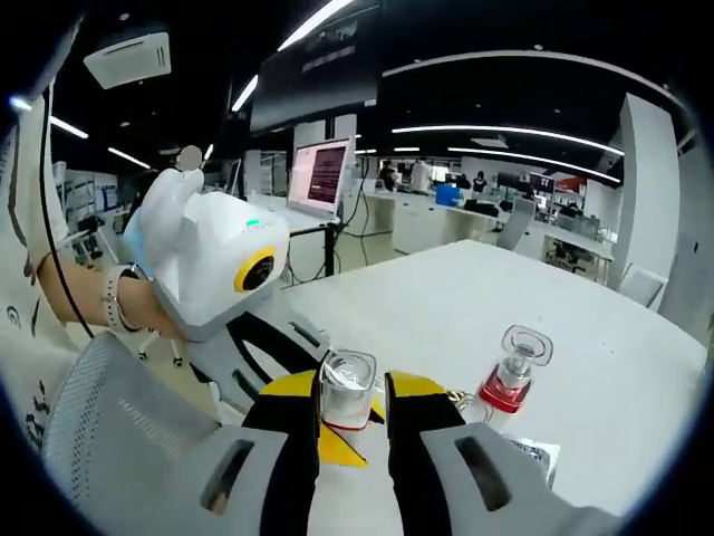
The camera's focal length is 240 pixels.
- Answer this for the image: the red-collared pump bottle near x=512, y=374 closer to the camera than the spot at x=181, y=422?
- Yes
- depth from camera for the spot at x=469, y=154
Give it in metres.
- ~4.576 m
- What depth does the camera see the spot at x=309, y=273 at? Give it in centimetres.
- ~215.6 cm
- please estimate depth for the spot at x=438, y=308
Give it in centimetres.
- ~47.8 cm
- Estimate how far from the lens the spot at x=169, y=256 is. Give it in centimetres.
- ~8.7 cm
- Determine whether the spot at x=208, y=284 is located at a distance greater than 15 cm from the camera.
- No
